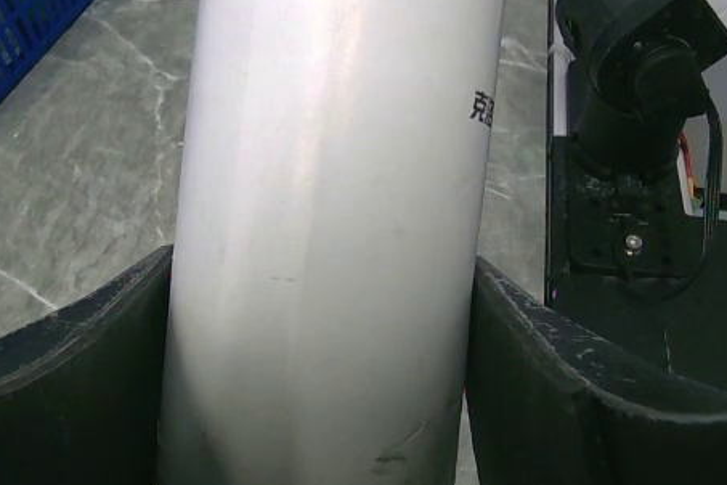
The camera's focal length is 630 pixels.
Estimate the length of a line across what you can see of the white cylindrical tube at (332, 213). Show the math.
Real span ≈ 5.4 cm
Edges: (180, 198), (477, 228)
Span in pixels = sqrt((477 - 180)^2 + (228 - 198)^2) = 299 px
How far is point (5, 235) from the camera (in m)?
0.46
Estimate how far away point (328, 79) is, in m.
0.10
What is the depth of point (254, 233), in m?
0.10
